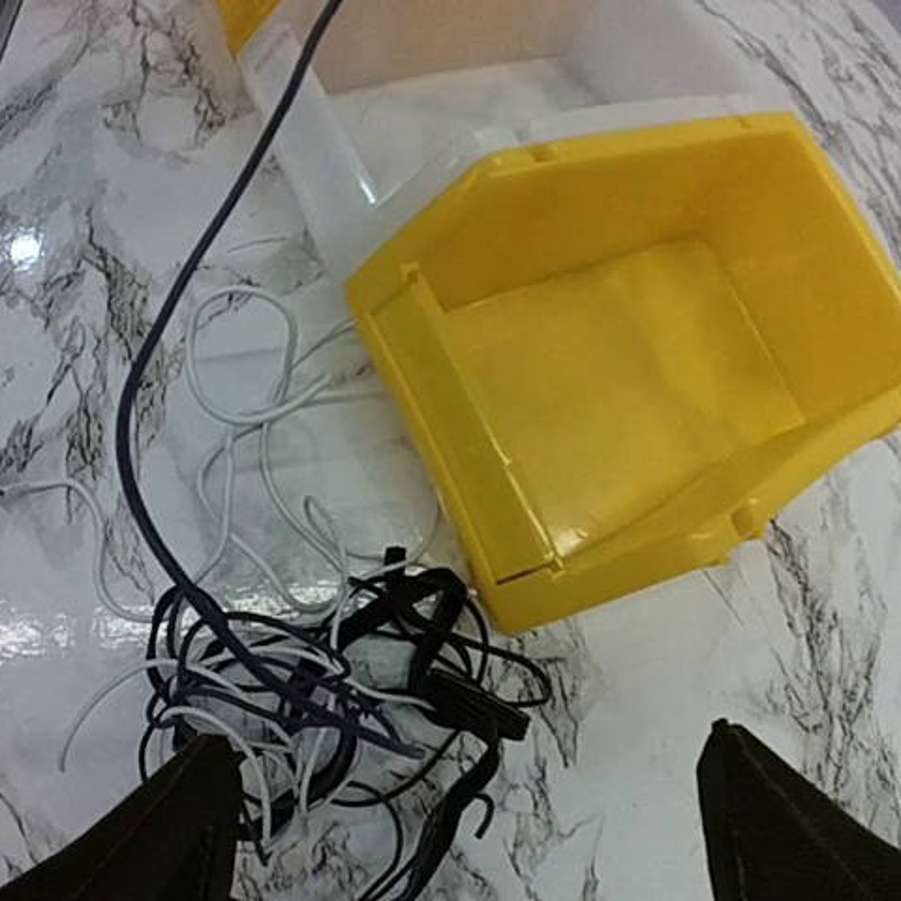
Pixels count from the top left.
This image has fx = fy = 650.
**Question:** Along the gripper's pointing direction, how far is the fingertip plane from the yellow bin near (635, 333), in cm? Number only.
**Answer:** 18.3

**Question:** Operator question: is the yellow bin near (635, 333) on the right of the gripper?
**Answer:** yes

